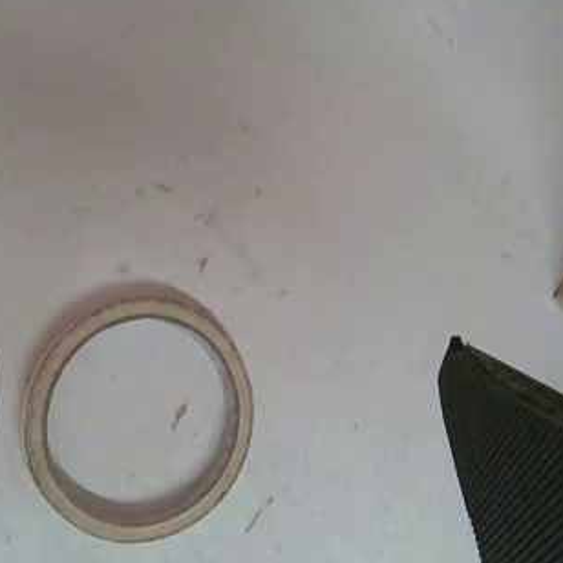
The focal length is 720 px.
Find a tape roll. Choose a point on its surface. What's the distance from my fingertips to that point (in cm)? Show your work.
Where the fingertips would meet: pixel (214, 358), depth ≈ 14.9 cm
Tape roll: pixel (116, 520), depth ≈ 27.2 cm
Forward = object depth - fingertip depth = 27.2 - 14.9 = 12.3 cm
Right of the fingertips ≈ -3.9 cm
Down from the fingertips ≈ 7.6 cm
Distance = √(forward² + right² + down²) = √(12.3² + (-3.9)² + 7.6²) = 15.0 cm
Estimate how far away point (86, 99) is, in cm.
28.5
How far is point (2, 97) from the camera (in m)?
0.271
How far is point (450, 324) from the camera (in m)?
0.354
